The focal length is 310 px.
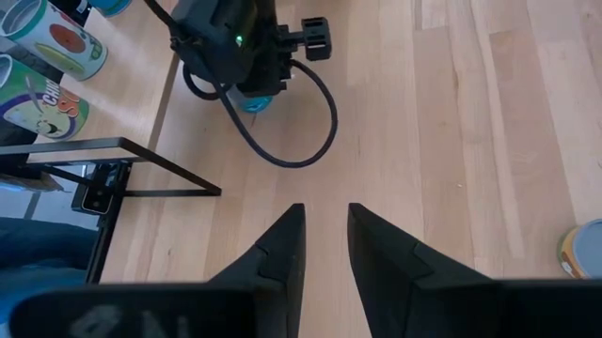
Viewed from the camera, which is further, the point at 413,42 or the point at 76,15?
the point at 76,15

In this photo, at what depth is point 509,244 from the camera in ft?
1.02

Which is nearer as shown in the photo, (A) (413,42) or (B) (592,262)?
(B) (592,262)

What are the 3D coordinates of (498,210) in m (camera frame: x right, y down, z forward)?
(0.213, 0.047, 0.325)

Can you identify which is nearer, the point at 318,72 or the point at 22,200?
the point at 318,72

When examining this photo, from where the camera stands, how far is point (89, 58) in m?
0.39

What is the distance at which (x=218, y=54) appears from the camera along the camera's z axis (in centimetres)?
25.6

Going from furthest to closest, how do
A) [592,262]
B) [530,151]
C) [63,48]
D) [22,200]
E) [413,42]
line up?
[22,200] → [413,42] → [63,48] → [530,151] → [592,262]

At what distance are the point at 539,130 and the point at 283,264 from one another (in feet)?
1.29

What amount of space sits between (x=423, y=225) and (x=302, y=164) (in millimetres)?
172

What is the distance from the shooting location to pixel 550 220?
0.31 meters

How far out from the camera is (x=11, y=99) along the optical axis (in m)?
0.31

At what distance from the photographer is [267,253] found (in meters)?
0.07

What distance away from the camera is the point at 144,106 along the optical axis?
351 mm

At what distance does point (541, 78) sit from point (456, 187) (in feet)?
0.55

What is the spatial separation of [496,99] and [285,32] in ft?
0.89

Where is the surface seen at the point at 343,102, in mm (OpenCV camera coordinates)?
(62, -92, 437)

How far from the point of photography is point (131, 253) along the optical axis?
467mm

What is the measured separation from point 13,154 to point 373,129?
0.45 metres

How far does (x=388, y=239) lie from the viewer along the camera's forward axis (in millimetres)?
77

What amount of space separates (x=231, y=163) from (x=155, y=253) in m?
0.17

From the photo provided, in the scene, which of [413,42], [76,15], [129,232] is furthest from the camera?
[76,15]

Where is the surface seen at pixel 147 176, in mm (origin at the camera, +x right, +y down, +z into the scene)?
(-259, 17, 512)
